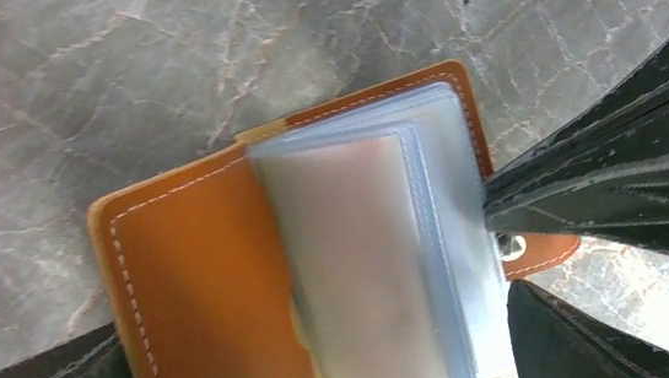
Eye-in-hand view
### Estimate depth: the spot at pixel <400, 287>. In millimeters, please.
131 mm

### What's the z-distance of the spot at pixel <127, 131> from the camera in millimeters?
164 mm

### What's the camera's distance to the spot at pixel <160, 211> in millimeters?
108 mm

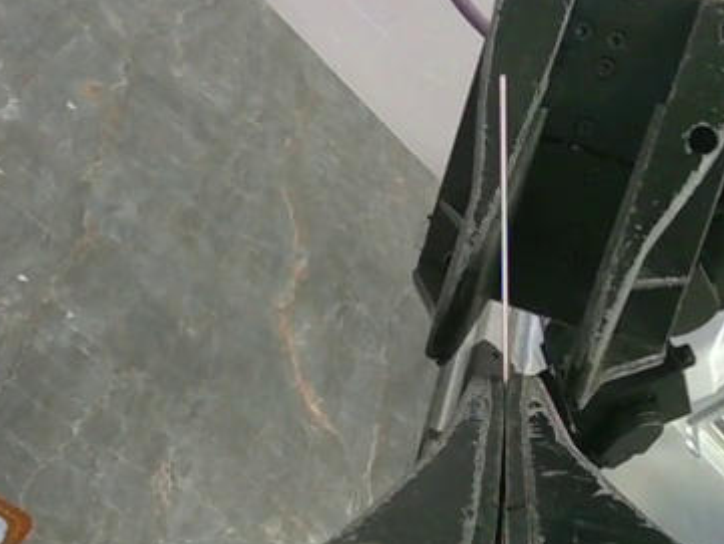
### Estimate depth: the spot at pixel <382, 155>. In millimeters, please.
704 mm

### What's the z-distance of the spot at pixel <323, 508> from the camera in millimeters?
434 mm

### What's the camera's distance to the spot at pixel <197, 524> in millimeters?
379 mm

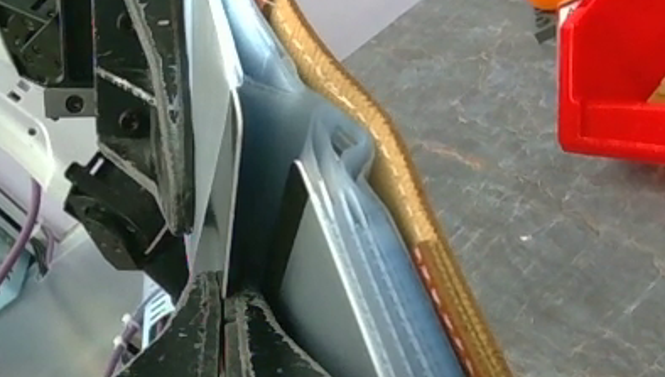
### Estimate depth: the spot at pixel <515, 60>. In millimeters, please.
557 mm

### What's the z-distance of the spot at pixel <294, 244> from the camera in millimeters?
110 mm

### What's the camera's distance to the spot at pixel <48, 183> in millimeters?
472 mm

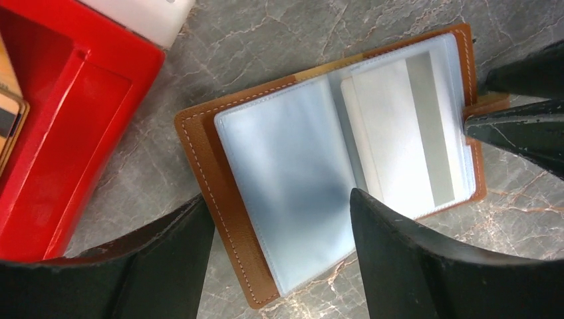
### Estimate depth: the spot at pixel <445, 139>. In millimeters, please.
155 mm

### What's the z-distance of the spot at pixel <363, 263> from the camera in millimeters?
124 mm

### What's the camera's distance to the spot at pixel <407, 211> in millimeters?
162 mm

